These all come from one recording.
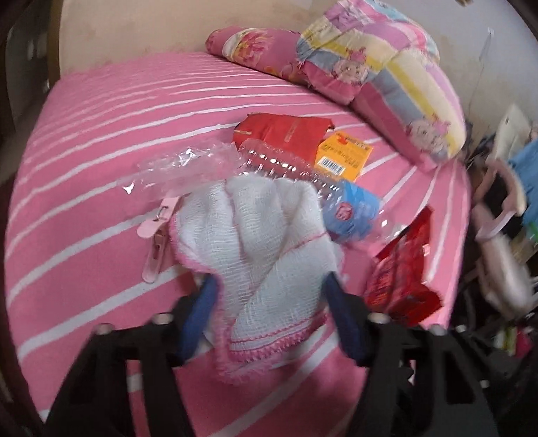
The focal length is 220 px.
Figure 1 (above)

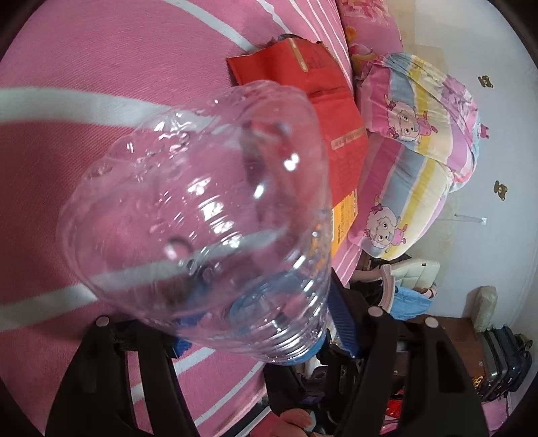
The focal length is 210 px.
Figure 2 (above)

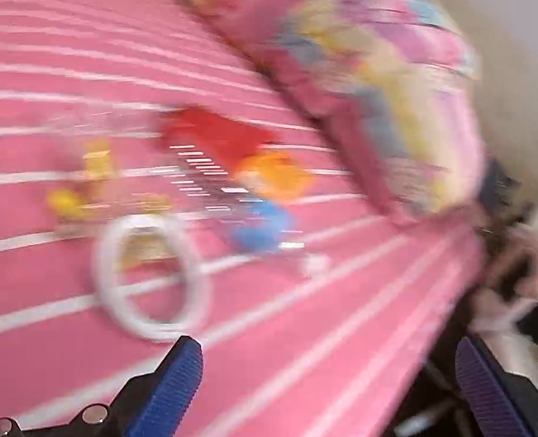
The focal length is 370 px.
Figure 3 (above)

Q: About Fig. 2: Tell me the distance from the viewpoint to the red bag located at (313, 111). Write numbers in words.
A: Four inches
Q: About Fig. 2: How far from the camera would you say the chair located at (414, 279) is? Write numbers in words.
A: Forty inches
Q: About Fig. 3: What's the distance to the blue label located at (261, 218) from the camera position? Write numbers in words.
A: Fifteen inches
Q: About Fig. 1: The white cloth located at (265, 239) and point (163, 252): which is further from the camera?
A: Point (163, 252)
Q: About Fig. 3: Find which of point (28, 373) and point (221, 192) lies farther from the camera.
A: Point (221, 192)
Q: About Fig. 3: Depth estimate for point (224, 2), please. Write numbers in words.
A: Thirty-six inches
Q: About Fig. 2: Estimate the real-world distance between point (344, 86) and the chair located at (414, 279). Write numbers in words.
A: Fifty-two inches
